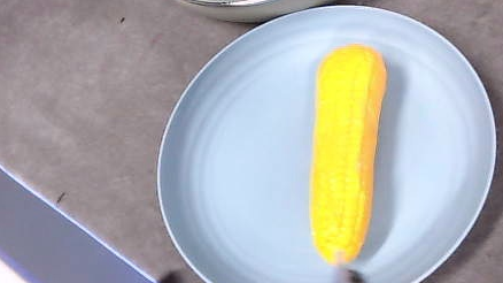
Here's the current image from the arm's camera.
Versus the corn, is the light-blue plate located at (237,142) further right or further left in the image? left
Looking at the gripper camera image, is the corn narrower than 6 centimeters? yes
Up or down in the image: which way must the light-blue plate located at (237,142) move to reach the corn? up
